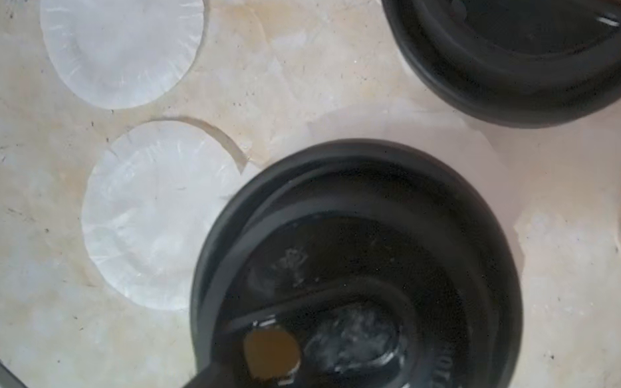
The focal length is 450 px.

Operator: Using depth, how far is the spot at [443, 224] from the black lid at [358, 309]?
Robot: 29 mm.
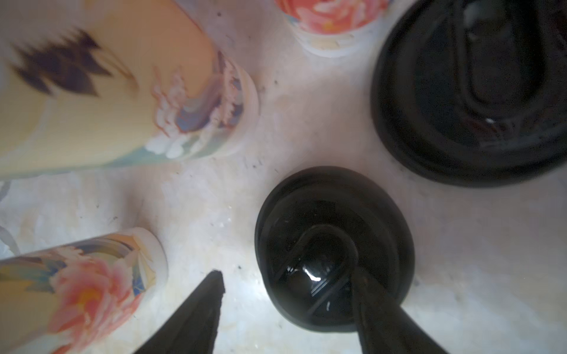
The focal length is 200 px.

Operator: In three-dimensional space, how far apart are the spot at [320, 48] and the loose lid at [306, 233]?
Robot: 92 mm.
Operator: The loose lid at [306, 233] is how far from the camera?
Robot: 101 mm.
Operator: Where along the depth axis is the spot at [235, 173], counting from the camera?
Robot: 140 mm.
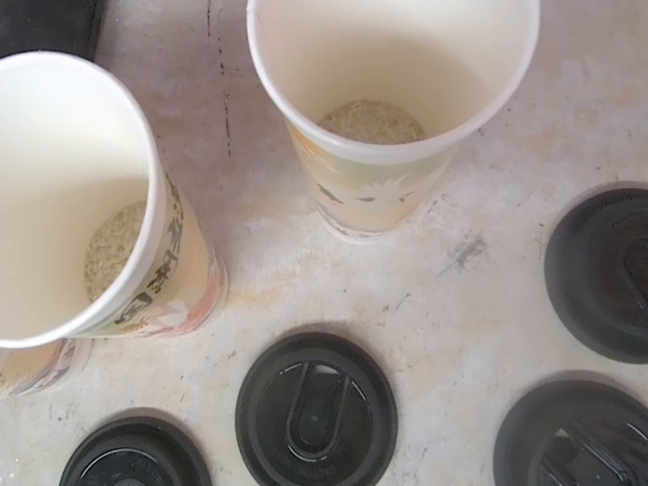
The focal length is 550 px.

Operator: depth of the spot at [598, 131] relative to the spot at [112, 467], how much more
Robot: 62 mm.
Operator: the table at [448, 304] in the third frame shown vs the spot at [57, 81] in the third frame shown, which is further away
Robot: The table at [448, 304] in the third frame shown.
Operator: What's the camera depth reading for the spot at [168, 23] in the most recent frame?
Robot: 373 mm.
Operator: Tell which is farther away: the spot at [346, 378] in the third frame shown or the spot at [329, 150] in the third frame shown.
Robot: The spot at [346, 378] in the third frame shown.
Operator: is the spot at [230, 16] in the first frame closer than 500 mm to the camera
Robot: Yes.
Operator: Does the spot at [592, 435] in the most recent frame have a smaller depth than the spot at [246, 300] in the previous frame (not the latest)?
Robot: No.
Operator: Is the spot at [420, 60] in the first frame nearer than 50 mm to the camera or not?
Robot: No.
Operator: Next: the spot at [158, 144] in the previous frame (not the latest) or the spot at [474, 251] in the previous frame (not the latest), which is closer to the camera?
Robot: The spot at [158, 144] in the previous frame (not the latest).
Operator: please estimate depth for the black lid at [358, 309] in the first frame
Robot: 114 mm.
